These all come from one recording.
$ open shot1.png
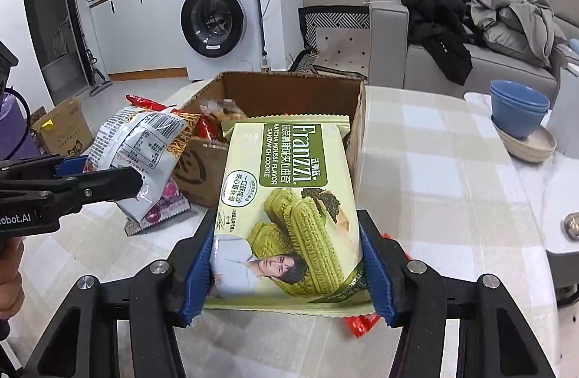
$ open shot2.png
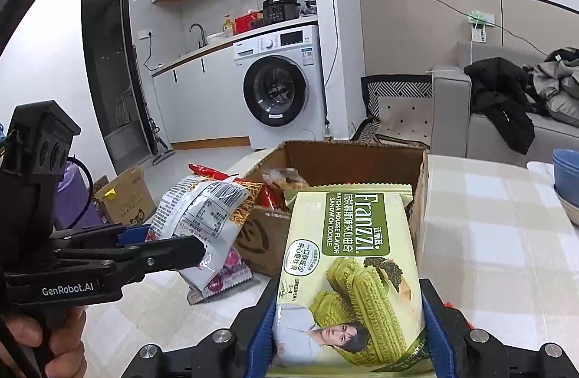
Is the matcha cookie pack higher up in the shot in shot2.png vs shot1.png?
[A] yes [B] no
[B] no
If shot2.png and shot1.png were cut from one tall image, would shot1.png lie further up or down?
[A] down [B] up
[A] down
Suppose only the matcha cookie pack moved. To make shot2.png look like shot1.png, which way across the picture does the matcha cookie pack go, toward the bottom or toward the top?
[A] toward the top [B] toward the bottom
[A] toward the top
